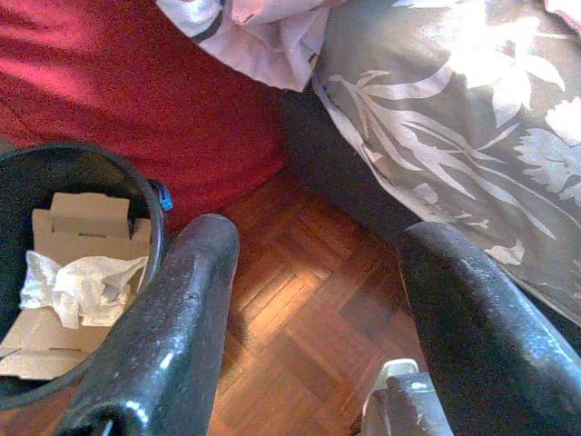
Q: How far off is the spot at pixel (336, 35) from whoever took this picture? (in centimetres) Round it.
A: 38 centimetres
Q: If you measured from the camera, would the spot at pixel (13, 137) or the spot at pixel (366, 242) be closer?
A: the spot at pixel (13, 137)
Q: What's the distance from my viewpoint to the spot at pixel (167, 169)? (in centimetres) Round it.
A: 56 centimetres
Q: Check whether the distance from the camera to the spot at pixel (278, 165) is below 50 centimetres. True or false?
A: false
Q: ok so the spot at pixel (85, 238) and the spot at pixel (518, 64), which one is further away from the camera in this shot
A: the spot at pixel (85, 238)
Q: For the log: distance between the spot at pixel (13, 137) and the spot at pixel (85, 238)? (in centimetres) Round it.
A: 15 centimetres
